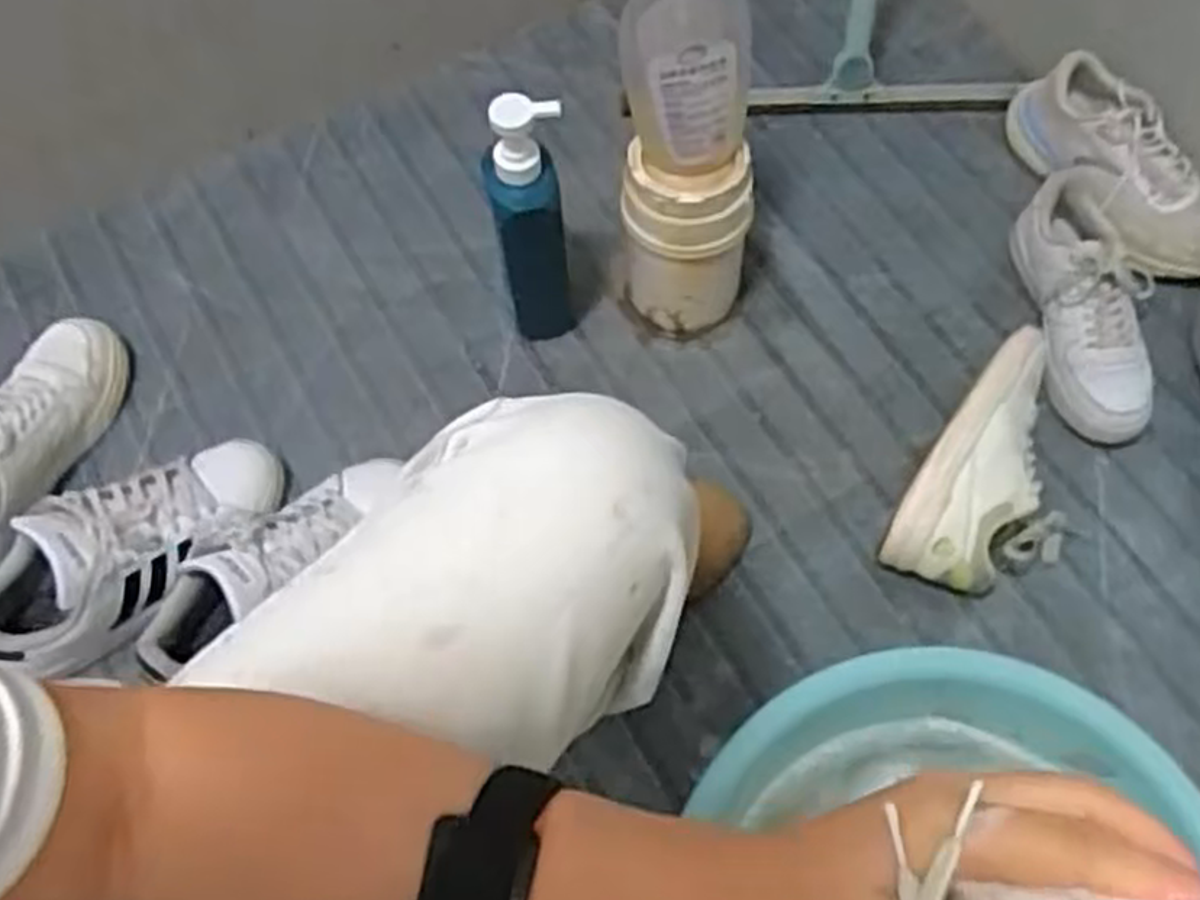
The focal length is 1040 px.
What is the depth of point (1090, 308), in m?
0.84
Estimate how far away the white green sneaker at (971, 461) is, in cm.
83.4
